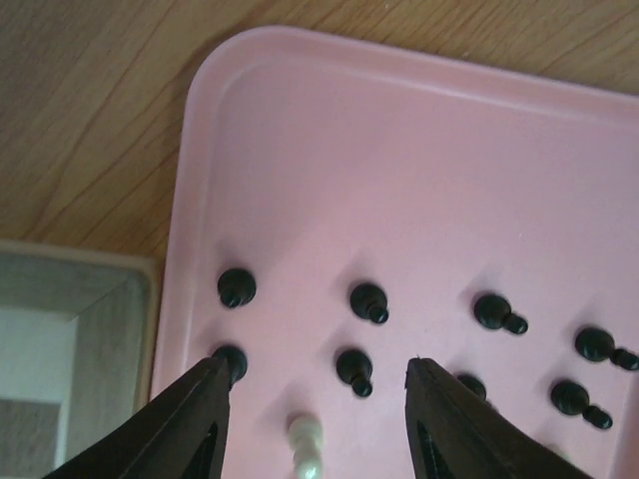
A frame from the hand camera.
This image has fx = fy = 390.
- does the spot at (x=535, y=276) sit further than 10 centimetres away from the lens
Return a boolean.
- true
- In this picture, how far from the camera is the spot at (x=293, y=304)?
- about 16.4 centimetres
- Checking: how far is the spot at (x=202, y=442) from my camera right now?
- about 8.1 centimetres
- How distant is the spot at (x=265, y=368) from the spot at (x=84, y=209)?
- about 9.9 centimetres
